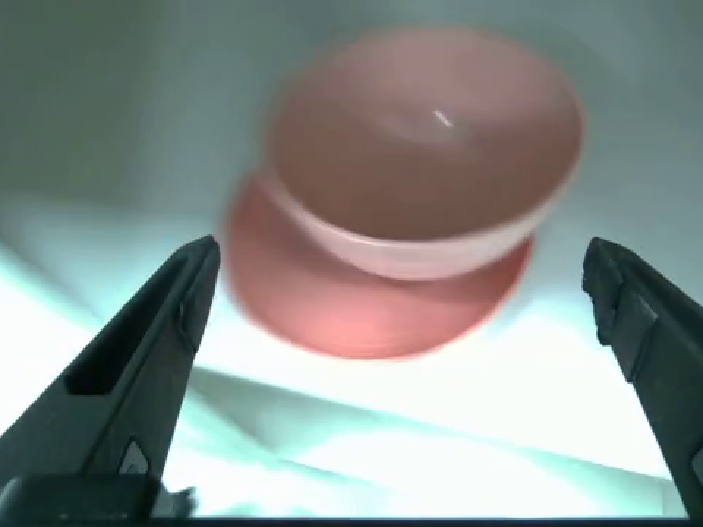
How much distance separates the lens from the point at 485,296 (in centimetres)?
21.3

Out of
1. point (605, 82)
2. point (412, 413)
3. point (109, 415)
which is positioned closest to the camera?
point (109, 415)

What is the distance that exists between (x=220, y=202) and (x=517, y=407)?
0.193 m

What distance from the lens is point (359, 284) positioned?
0.761 feet

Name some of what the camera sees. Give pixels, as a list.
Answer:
- bowl (426, 147)

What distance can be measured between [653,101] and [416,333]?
0.191 meters

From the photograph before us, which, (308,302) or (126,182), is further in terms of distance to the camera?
(126,182)

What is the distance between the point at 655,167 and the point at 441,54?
0.125m

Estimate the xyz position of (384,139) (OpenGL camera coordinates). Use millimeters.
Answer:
(17, 62, -241)

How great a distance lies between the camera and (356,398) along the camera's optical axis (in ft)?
0.691

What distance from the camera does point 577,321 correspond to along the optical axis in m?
0.210

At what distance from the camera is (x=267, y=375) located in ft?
0.741

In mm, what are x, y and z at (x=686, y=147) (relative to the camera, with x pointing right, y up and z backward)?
(175, 61, -240)

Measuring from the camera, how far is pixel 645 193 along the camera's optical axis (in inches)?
9.16

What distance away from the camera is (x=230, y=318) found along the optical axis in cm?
24.4

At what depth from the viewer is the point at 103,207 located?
0.299m

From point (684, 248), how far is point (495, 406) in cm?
11.8

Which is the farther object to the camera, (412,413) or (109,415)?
(412,413)
